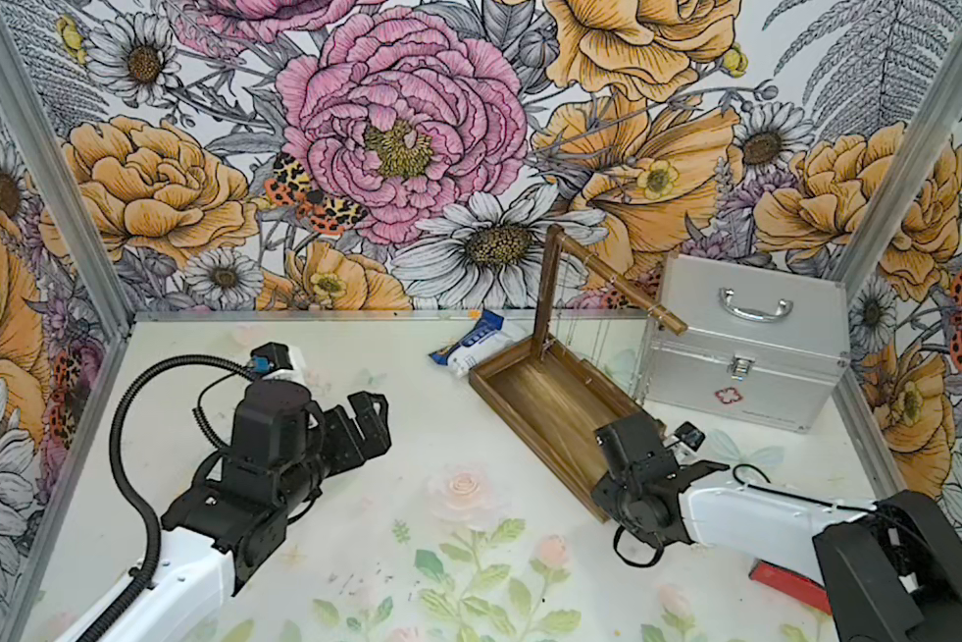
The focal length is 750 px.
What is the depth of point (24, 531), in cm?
101.1
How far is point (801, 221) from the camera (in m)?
1.143
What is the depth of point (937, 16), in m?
0.910
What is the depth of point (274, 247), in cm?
118.0
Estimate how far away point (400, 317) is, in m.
1.268
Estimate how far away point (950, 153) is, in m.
0.982
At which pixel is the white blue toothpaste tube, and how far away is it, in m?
(477, 343), 1.158 m
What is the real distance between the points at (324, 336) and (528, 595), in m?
0.564
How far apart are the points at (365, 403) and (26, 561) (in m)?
0.593
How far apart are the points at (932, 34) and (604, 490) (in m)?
0.697
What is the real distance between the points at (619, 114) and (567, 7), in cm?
16.5
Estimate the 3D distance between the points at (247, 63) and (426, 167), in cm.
27.1
